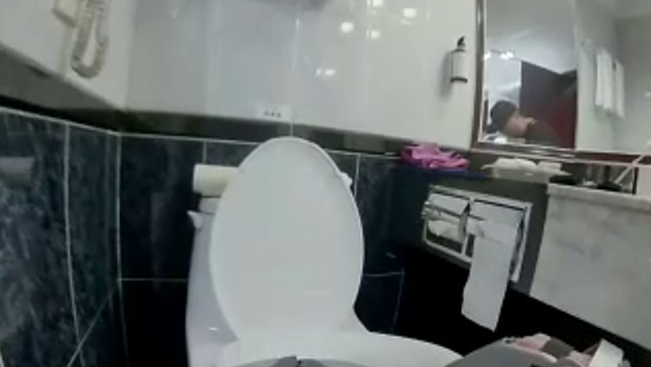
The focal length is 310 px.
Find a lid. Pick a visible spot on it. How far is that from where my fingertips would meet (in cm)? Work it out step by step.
Where the fingertips would meet: at (322, 346), depth ≈ 11.0 cm
Lid: at (287, 238), depth ≈ 69.5 cm
Ahead = object depth − fingertip depth = 69.5 − 11.0 = 58.5 cm
Right of the fingertips ≈ -3.8 cm
Down from the fingertips ≈ 2.5 cm
Total distance = √(ahead² + right² + down²) = √(58.5² + (-3.8)² + 2.5²) = 58.7 cm
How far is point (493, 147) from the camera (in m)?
1.05
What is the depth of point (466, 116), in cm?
106.9
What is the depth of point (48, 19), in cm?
30.6
